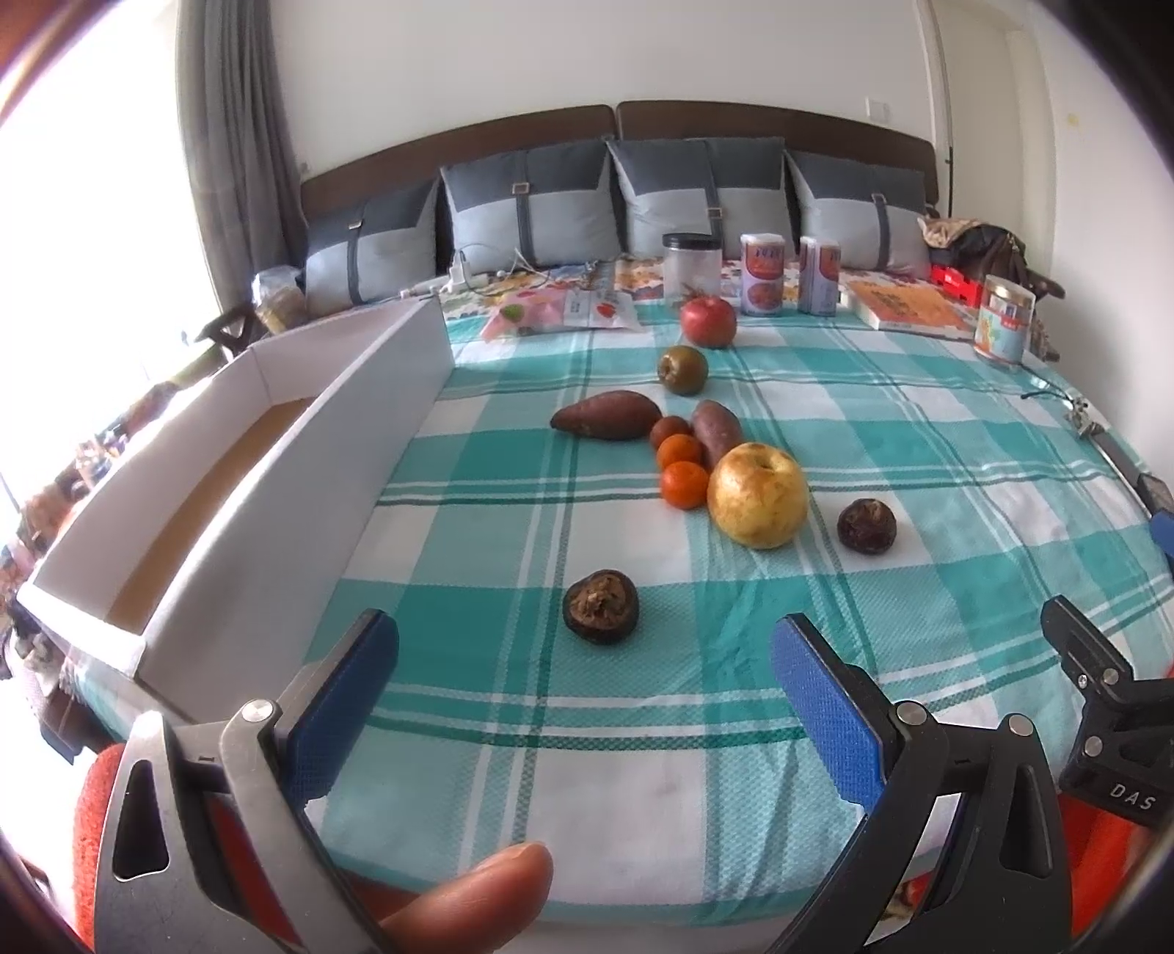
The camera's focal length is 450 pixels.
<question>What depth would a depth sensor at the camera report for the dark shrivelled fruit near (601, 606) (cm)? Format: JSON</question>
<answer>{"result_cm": 21.3}</answer>
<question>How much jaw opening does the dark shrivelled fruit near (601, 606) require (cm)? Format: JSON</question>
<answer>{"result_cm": 3.8}</answer>
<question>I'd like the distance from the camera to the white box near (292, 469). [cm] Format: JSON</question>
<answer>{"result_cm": 23.1}</answer>
